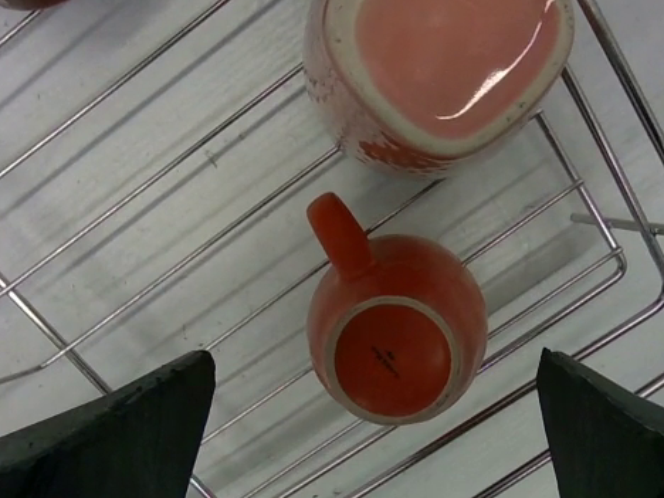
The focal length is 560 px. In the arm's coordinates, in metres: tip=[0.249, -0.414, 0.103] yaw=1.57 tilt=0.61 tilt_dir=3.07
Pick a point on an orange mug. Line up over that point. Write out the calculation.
Orange mug: pixel (396, 324)
Spot straight below the gripper: (369, 378)
Error right in the image ≈ 0.007 m
Error up in the image ≈ 0.016 m
Image right, in the arm's axes = (cos(yaw), sin(yaw)) = (cos(1.57), sin(1.57)) = (0.001, 1.000)
Image up, in the arm's axes = (-sin(yaw), cos(yaw)) = (-1.000, 0.001)
Move = error right * image right + error up * image up = 0.007 * (0.001, 1.000) + 0.016 * (-1.000, 0.001) = (-0.016, 0.007) m
New position = tip + move = (0.249, -0.414) + (-0.016, 0.007) = (0.233, -0.407) m
Distance to move = sqrt((-0.016)^2 + 0.007^2) = 0.017 m
Lined up already (within 0.02 m)? 0.017 < 0.02, so yes
